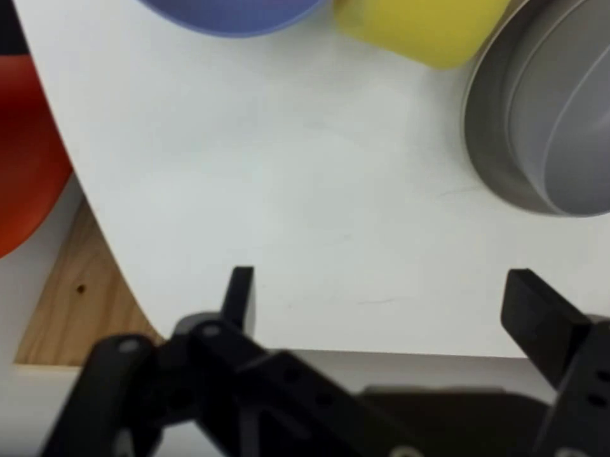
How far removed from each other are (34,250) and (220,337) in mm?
829

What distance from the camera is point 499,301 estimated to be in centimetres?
56.2

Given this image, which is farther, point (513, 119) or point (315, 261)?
point (315, 261)

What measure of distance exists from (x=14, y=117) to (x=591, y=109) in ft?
2.27

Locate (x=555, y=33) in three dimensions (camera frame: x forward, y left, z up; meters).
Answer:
(0.288, -0.152, 0.119)

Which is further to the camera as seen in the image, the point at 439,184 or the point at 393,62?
the point at 439,184

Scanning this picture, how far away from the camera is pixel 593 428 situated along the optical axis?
77mm

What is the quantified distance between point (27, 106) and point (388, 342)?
60.9 cm

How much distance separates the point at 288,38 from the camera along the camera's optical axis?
36.1 centimetres

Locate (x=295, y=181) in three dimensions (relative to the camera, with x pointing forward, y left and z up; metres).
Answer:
(0.449, 0.010, 0.045)

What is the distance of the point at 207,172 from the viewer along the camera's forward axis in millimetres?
444

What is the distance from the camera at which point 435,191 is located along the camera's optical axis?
0.46 metres

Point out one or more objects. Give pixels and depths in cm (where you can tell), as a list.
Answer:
- sponge (427, 28): 25.1 cm
- bowl (229, 16)

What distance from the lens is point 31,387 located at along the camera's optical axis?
0.66 m

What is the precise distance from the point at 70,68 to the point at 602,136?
430mm

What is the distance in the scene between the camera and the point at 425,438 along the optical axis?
0.263 feet

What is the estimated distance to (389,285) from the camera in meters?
0.55

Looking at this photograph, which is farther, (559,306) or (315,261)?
(315,261)
